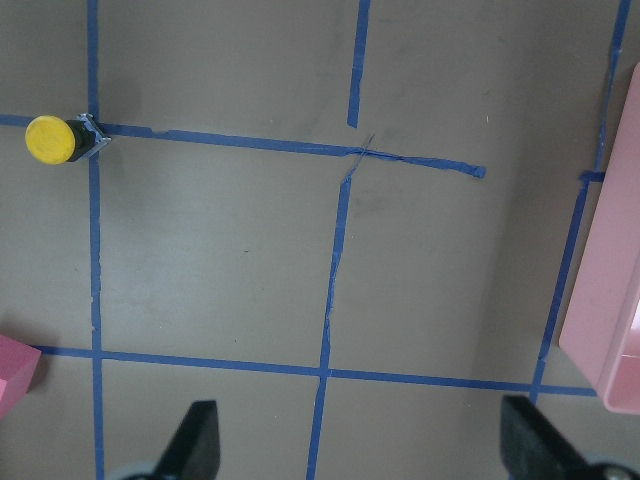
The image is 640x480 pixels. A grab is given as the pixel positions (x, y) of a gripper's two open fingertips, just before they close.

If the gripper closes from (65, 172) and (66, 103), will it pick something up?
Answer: Yes

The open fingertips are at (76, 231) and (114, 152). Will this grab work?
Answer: No

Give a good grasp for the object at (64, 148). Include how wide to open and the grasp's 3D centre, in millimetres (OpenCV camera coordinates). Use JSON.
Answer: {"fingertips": [[61, 103], [74, 173]], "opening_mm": 59, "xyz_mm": [-216, -88, 396]}

